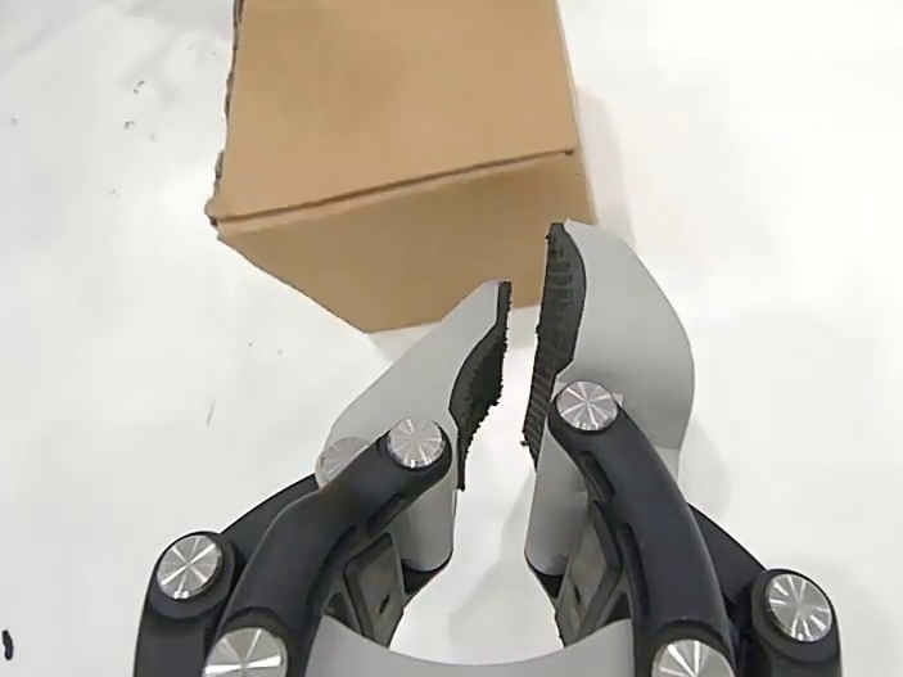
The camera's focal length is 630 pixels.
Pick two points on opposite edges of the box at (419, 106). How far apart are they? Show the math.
True span ≈ 7.9 cm
Opposite edges: (227, 143), (569, 79)
Span in the image = sqrt((569 - 227)^2 + (143 - 79)^2) = 348 px
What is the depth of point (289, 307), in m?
0.213
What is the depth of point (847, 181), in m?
0.181
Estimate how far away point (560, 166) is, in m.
0.125
